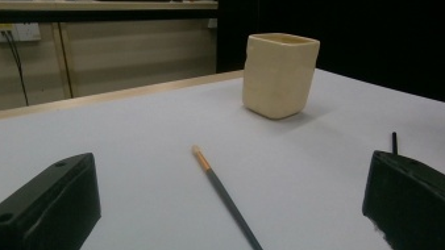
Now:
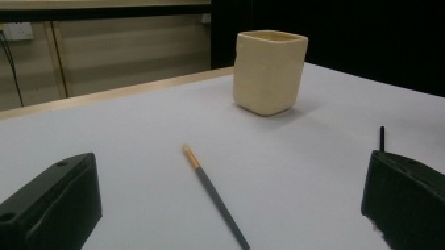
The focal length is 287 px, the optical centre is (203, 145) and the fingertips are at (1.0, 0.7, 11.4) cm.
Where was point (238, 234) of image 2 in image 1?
[251, 237]
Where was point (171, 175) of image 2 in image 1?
[181, 176]
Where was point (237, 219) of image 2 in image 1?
[249, 221]
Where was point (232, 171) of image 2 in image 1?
[243, 174]
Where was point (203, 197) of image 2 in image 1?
[214, 199]
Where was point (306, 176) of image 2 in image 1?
[317, 180]
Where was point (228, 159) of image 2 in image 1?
[238, 162]
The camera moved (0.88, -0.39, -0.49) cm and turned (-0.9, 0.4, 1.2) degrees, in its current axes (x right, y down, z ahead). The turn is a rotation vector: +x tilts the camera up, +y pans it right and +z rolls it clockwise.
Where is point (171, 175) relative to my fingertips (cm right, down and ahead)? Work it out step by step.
In image 1: (181, 176)
Lens distortion: small
With the camera's turn undone = (181, 176) rotated by (0.9, -0.4, -1.2) degrees = (180, 172)
Disparity in x = 180 - 171 = 9 px, too small to triangulate
Depth by eye: about 29.6 cm
Right of the camera = (x - centre x) * depth / focal length = (171 - 203) * 29.6 / 287 = -3.3 cm
Down from the camera = (y - centre y) * depth / focal length = (175 - 145) * 29.6 / 287 = 3.1 cm
From the fingertips = (right, down, depth) - fingertips = (-3.3, 3.1, 29.6) - (1.0, 0.7, 11.4) = (-4.3, 2.4, 18.2) cm
Between the fingers? no
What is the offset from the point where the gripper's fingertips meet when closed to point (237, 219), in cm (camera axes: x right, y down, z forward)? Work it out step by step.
In image 1: (249, 221)
Lens distortion: small
With the camera's turn undone = (249, 221) rotated by (0.9, -0.4, -1.2) degrees = (248, 215)
Disparity in x = 248 - 237 = 11 px
Pixels from centre = 248 - 203 = 45 px
Depth = (focal length * move right - pixels from centre * move ahead) / disparity = (287 * 0.88 - 45 * (-0.49)) / 11 = (252.56 - (-22.05)) / 11 = 274.61 / 11 = 25.0 cm
Right of the camera = (x - centre x) * depth / focal length = (237 - 203) * 25.0 / 287 = 3.0 cm
Down from the camera = (y - centre y) * depth / focal length = (219 - 145) * 25.0 / 287 = 6.4 cm
From the fingertips = (right, down, depth) - fingertips = (3.0, 6.4, 25.0) - (1.0, 0.7, 11.4) = (2.0, 5.7, 13.6) cm
Between the fingers? no
